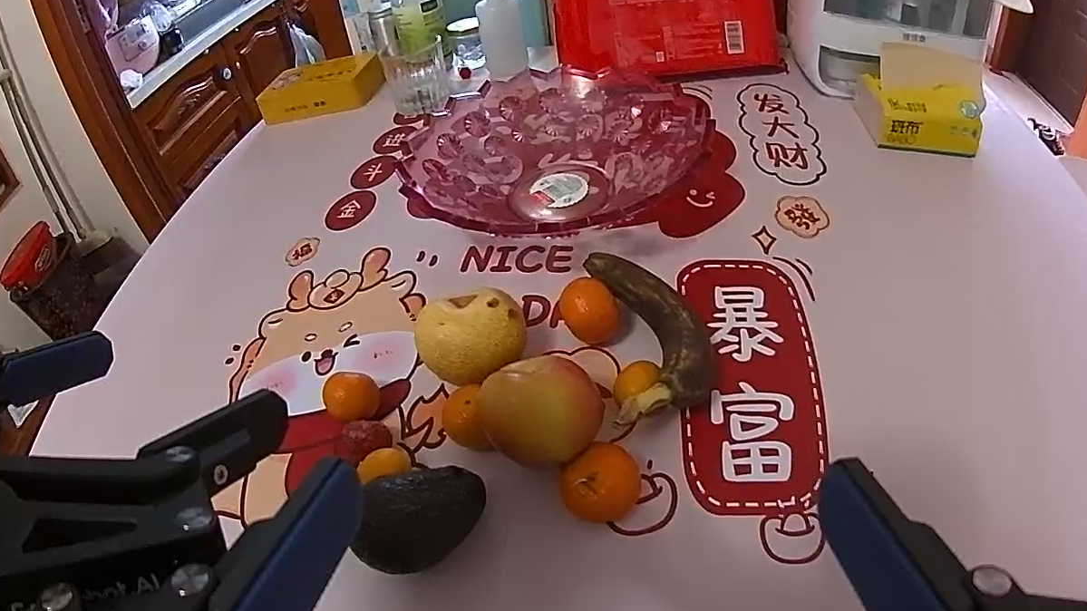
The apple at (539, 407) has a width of 2.5 inches.
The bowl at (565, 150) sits 21.9 inches from the camera.
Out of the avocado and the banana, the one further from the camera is the banana.
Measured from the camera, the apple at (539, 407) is 10.9 inches away.
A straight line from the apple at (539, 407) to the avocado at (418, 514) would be 3.3 inches long.
